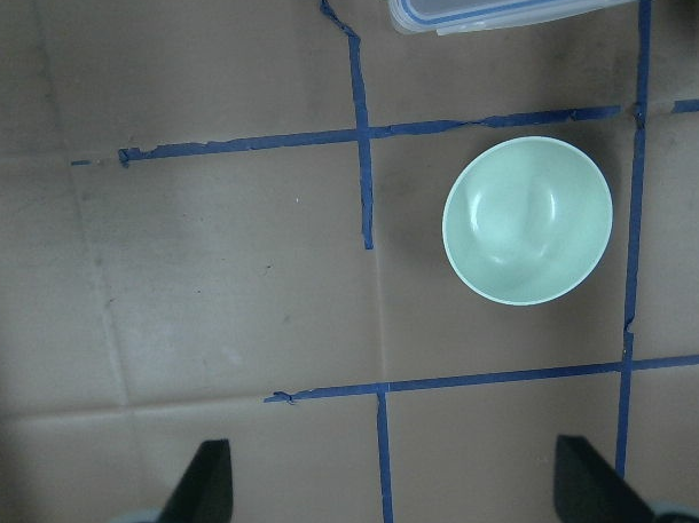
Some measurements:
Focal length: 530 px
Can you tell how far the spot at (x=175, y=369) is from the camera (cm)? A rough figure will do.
About 50 centimetres
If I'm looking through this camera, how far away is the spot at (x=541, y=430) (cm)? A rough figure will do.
About 53 centimetres
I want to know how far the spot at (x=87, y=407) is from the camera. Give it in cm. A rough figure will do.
About 51 centimetres
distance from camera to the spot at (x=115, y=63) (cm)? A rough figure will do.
About 43 centimetres
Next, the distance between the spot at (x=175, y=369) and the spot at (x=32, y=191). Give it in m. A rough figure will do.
About 0.20 metres
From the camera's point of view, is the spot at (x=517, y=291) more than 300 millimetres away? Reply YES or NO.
YES
